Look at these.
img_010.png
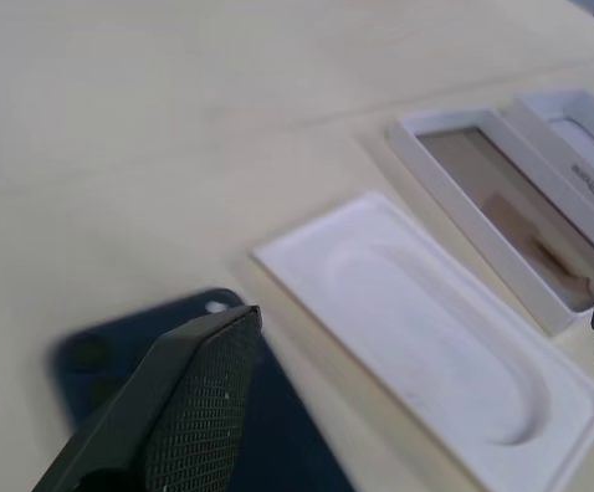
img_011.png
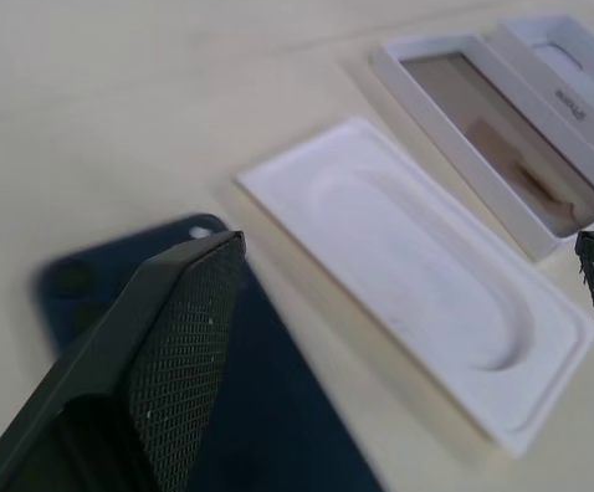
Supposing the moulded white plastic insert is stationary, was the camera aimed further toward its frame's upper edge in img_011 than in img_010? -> no
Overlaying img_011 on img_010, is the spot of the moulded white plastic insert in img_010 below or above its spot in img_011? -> below
